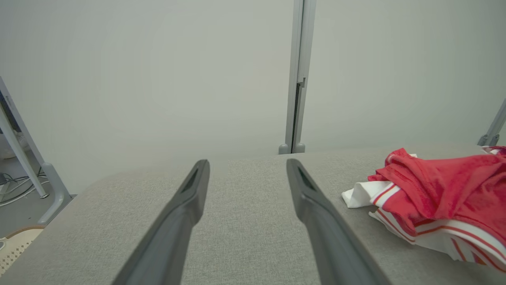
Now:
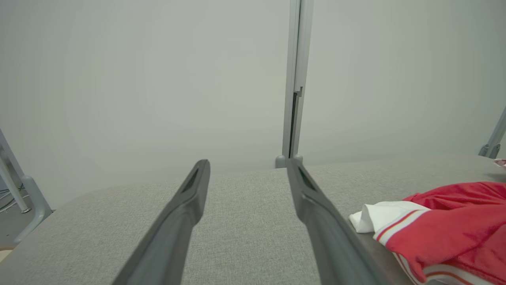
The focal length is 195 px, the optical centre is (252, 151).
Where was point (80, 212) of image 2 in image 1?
[107, 191]
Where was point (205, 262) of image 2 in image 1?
[220, 227]
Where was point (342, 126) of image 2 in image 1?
[343, 116]
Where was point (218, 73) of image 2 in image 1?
[225, 65]
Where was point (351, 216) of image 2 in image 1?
[343, 193]
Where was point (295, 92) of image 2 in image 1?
[298, 82]
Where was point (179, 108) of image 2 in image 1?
[188, 98]
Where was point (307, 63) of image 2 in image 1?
[310, 54]
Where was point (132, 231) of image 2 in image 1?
[155, 205]
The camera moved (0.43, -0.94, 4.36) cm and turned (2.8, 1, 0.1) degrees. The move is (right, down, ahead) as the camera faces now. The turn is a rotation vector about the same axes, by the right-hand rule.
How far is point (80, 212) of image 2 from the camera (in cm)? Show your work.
Same point in image 1: (107, 191)
Lens distortion: too large to triangulate
Depth ≈ 34.2 cm
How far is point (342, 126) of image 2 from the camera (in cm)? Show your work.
Same point in image 1: (343, 116)
Lens distortion: small
Without the rotation = (343, 116) rotated by (-2.8, -1, -0.1) degrees = (338, 126)
Parallax in x = 338 - 342 = -4 px, too small to triangulate
Depth ≈ 76.4 cm
